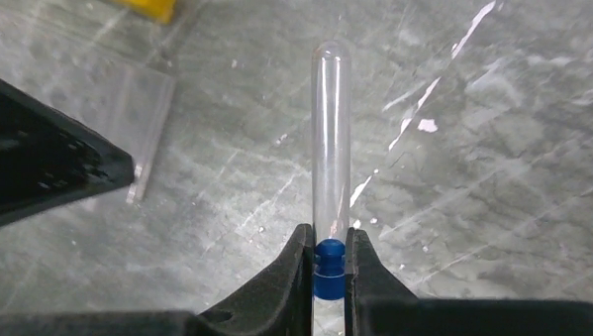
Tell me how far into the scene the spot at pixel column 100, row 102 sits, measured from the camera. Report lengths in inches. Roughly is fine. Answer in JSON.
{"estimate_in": 10}

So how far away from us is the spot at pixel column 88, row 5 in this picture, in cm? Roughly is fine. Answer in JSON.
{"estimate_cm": 26}

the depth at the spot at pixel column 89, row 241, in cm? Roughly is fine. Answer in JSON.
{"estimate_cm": 27}

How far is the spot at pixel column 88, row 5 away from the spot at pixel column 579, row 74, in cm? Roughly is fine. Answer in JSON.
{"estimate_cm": 26}

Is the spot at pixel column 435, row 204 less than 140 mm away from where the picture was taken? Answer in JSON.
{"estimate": false}

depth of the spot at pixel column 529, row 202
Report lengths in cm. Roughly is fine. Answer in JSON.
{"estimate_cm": 19}

